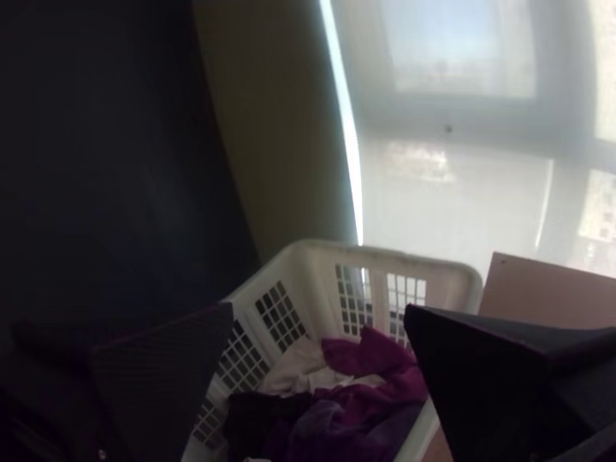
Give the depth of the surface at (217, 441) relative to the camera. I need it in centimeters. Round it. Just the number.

48

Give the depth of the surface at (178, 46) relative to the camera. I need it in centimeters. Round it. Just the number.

88

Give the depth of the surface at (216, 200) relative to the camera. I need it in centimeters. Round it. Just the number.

114

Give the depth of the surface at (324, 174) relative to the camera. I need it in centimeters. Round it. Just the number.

85

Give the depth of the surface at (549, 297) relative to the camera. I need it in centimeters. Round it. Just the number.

34

